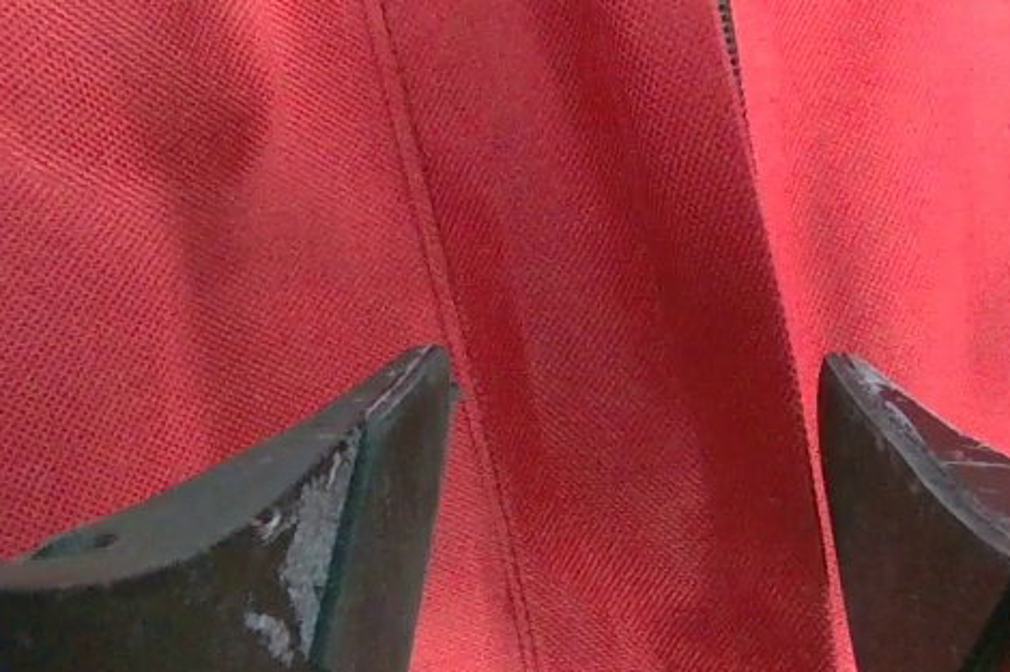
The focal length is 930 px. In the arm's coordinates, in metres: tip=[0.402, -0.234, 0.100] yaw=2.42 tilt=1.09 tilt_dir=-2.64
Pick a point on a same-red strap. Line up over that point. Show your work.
Same-red strap: at (604, 172)
Spot straight below the gripper: (582, 377)
Gap right in the picture ≈ 0.000 m
Gap up in the picture ≈ 0.035 m
Picture right, in the arm's axes = (cos(yaw), sin(yaw)) = (cos(2.42), sin(2.42)) = (-0.751, 0.661)
Picture up, in the arm's axes = (-sin(yaw), cos(yaw)) = (-0.661, -0.751)
Move = gap right × picture right + gap up × picture up = 0.000 × (-0.751, 0.661) + 0.035 × (-0.661, -0.751) = (-0.023, -0.026) m
New position = tip + move = (0.402, -0.234) + (-0.023, -0.026) = (0.379, -0.260) m
Length of the move = √((-0.023)² + (-0.026)²) = 0.035 m
Lined up to begin with (within 0.02 m)? 0.035 ≥ 0.02, so no
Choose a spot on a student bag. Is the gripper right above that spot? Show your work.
Student bag: at (134, 65)
Spot straight below the gripper: (582, 377)
Gap right in the picture ≈ -0.071 m
Gap up in the picture ≈ 0.047 m
Picture right, in the arm's axes = (cos(yaw), sin(yaw)) = (cos(2.42), sin(2.42)) = (-0.751, 0.661)
Picture up, in the arm's axes = (-sin(yaw), cos(yaw)) = (-0.661, -0.751)
Move = gap right × picture right + gap up × picture up = -0.071 × (-0.751, 0.661) + 0.047 × (-0.661, -0.751) = (0.022, -0.082) m
New position = tip + move = (0.402, -0.234) + (0.022, -0.082) = (0.424, -0.316) m
Length of the move = √(0.022² + (-0.082)²) = 0.085 m
Lined up (within 0.02 m)? 0.085 ≥ 0.02, so no
